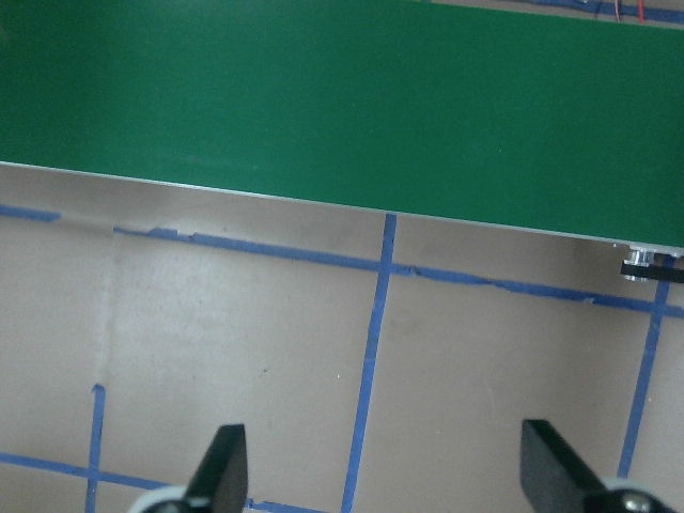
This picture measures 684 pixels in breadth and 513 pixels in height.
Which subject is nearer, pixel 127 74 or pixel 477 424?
pixel 127 74

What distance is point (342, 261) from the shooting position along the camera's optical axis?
43.6 centimetres

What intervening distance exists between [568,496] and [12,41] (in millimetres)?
451

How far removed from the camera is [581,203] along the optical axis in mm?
347

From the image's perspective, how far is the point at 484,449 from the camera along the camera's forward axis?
44.3 cm

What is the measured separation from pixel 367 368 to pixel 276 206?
6.51 inches

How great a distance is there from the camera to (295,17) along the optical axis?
35.3 cm

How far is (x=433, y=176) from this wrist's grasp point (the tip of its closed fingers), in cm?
23.0

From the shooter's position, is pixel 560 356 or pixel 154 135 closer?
pixel 154 135

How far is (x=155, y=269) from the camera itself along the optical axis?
44.9 centimetres

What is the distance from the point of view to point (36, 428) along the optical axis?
47.3 centimetres

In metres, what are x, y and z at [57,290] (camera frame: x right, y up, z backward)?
(-0.271, -0.034, -0.458)

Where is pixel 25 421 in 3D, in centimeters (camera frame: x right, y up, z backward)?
(-31.2, -16.2, -47.3)

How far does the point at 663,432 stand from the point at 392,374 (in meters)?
0.241

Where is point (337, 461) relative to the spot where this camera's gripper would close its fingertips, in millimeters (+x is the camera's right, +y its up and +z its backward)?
(-21, -131, -295)

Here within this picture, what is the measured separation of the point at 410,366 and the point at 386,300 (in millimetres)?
63

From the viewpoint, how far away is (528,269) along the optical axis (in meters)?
0.426

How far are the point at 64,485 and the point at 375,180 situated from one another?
42.4 cm

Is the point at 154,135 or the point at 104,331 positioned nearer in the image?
the point at 154,135

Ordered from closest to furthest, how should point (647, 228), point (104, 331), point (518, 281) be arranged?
point (647, 228), point (518, 281), point (104, 331)

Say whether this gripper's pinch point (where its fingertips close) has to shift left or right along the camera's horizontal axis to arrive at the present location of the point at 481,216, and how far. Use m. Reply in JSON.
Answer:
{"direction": "right", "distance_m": 0.084}

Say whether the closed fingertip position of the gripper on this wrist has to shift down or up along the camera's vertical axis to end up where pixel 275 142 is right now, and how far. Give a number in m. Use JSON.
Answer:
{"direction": "up", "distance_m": 0.141}

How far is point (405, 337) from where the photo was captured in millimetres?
439

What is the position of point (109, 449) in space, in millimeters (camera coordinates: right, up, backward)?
(-228, -187, -469)

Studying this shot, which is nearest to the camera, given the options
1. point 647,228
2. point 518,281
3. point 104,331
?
point 647,228

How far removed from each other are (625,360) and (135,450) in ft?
1.491

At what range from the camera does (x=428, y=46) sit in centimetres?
34.8
